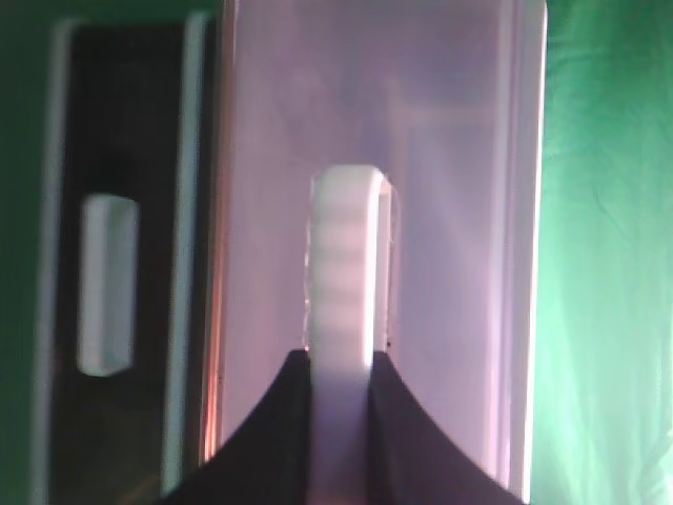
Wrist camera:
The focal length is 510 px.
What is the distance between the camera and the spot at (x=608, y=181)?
~466 millimetres.
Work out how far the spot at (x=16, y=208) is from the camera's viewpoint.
~305 millimetres.
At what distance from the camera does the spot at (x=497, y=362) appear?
~268 millimetres.
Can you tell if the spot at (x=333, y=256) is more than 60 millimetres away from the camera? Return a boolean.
True
